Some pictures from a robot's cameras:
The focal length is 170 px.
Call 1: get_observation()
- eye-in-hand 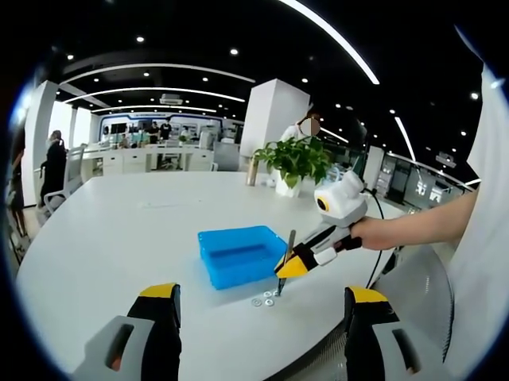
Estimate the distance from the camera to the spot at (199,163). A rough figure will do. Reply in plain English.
Roughly 2.5 m from the viewpoint.

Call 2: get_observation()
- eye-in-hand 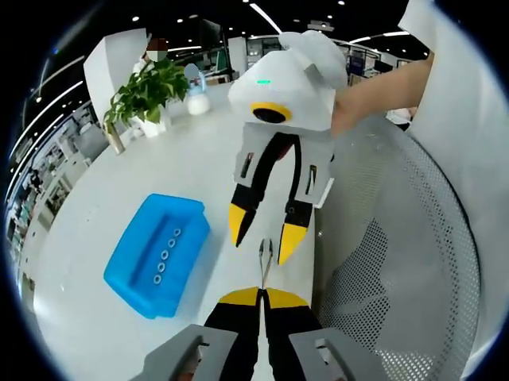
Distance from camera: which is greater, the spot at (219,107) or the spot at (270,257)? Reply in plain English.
Looks like the spot at (219,107).

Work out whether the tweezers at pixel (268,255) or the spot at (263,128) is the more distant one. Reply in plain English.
The more distant is the tweezers at pixel (268,255).

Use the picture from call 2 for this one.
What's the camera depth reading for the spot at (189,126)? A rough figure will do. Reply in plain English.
0.6 m.

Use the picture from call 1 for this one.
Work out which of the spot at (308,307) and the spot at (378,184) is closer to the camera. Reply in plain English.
Pretty sure it's the spot at (308,307).

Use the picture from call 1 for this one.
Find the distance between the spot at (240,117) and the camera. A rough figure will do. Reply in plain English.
Estimated at 4.8 m.

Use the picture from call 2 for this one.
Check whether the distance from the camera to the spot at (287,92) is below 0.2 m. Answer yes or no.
Yes.

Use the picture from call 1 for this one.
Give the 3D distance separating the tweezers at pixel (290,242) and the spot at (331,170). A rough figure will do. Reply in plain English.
Straight line: 0.7 m.

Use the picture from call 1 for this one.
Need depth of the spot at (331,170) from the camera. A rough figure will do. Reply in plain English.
I'd say 0.8 m.

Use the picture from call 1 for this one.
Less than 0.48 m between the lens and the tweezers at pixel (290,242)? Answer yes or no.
Yes.

